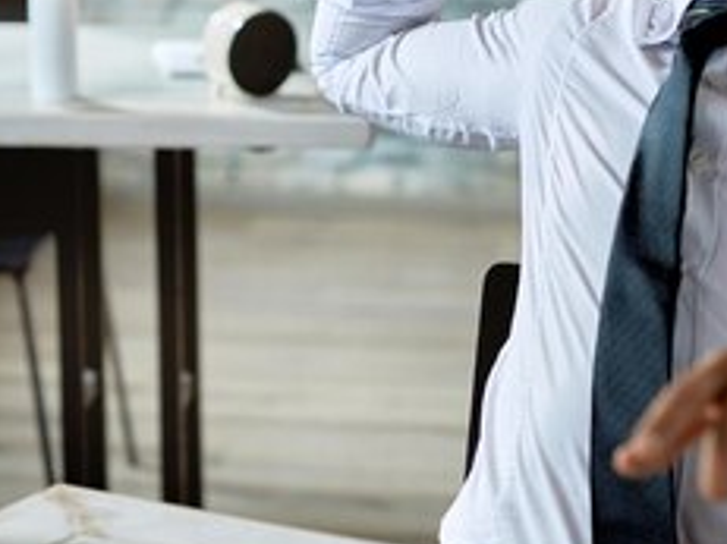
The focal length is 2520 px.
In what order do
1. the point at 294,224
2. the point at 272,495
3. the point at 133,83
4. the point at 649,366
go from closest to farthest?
the point at 649,366, the point at 133,83, the point at 272,495, the point at 294,224

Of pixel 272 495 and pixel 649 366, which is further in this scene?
pixel 272 495

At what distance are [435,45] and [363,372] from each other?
246 cm

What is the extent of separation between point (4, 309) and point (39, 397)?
131 centimetres

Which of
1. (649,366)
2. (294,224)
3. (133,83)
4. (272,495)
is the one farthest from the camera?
(294,224)

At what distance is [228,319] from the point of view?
5126 mm

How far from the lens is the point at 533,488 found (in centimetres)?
207

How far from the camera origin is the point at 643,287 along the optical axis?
1.99 m

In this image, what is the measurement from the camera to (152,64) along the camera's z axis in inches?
138

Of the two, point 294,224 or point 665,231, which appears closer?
point 665,231

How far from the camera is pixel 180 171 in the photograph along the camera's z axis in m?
3.44

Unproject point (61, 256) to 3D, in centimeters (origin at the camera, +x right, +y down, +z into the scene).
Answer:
(-40, -2, 336)

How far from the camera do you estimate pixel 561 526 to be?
2056 mm

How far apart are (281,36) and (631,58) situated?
112 centimetres

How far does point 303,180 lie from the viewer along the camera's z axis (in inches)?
241

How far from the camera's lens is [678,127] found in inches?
80.0

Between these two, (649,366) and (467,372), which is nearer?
(649,366)

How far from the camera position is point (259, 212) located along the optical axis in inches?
239

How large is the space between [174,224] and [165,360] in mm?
186

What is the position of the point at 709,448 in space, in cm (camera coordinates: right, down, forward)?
(17, 9, 124)

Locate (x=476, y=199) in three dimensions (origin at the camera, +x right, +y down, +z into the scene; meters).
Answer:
(0.27, -0.17, 6.06)

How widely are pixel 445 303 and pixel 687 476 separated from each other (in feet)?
10.8

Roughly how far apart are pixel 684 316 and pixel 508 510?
0.22m
